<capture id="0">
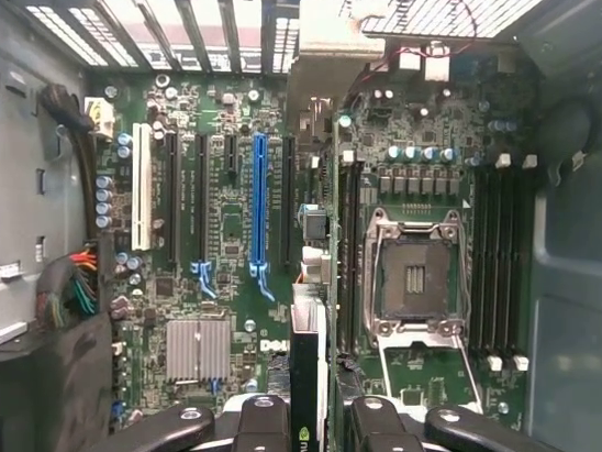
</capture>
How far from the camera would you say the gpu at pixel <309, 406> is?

4.8 inches

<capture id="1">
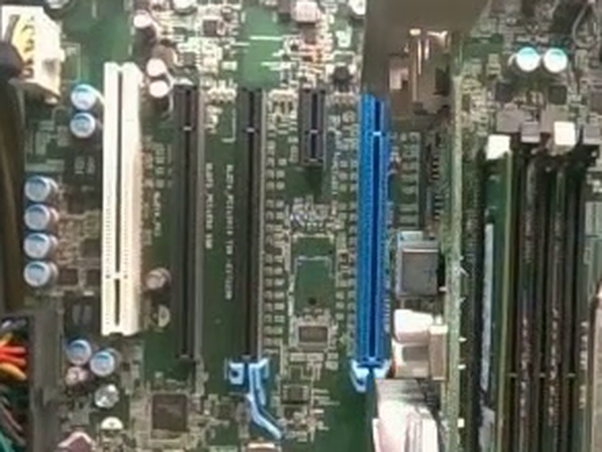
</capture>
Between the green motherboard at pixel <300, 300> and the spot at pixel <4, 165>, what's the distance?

4.1 inches

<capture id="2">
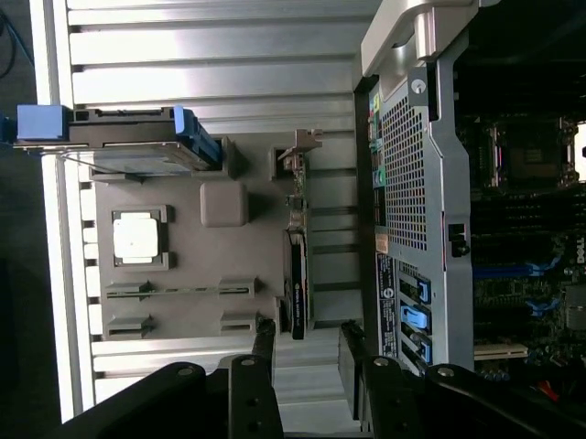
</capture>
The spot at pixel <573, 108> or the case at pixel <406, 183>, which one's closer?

The case at pixel <406, 183>

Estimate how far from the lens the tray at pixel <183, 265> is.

14.5 inches

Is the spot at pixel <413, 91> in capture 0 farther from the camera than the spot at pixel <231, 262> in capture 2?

No

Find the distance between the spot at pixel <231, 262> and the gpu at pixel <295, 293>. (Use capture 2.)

3.9 inches

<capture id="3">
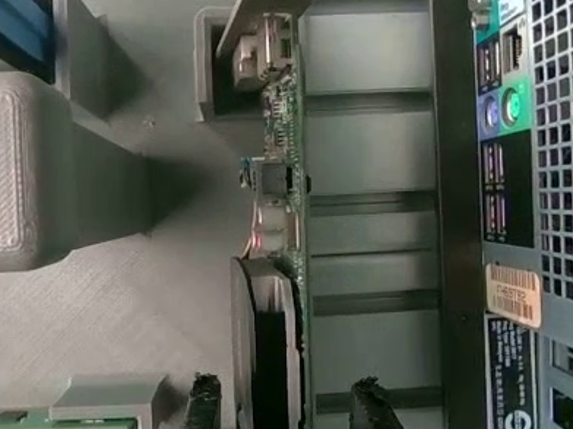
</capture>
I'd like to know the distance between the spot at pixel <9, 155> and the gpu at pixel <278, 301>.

3.3 inches

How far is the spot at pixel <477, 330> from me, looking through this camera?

8.5 inches

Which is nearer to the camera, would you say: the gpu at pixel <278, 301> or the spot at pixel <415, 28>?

The gpu at pixel <278, 301>

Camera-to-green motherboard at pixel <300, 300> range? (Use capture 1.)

10.8 inches

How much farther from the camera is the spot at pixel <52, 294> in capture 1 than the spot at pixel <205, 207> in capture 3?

2.1 inches

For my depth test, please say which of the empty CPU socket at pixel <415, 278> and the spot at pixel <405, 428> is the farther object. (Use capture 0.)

The empty CPU socket at pixel <415, 278>

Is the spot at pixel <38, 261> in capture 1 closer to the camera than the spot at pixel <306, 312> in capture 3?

No

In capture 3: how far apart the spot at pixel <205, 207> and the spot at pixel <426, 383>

4.4 inches

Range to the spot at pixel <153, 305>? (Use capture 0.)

12.1 inches

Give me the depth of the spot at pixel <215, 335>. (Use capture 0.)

12.1 inches

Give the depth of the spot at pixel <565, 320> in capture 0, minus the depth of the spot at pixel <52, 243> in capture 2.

-3.0 inches

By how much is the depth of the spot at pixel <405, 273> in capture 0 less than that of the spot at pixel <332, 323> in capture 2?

2.4 inches

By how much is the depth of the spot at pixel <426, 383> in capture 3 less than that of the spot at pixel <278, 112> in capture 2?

5.5 inches

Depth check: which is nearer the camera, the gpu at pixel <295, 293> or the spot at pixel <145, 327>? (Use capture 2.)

The gpu at pixel <295, 293>

